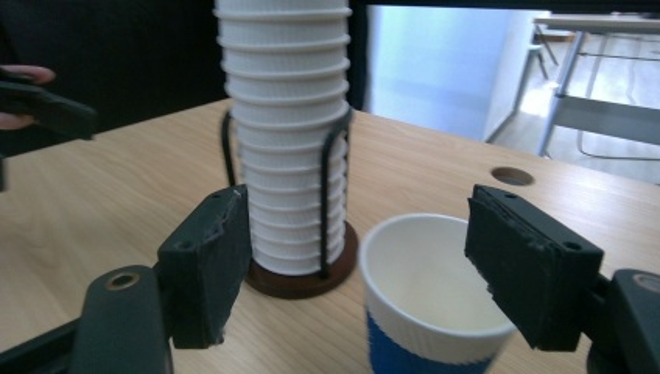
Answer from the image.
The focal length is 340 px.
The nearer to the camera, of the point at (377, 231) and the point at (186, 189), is the point at (377, 231).
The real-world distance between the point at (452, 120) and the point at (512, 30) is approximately 490mm.
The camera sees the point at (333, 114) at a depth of 209mm.
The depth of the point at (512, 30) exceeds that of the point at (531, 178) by 1173mm.
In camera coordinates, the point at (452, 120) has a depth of 1798mm.
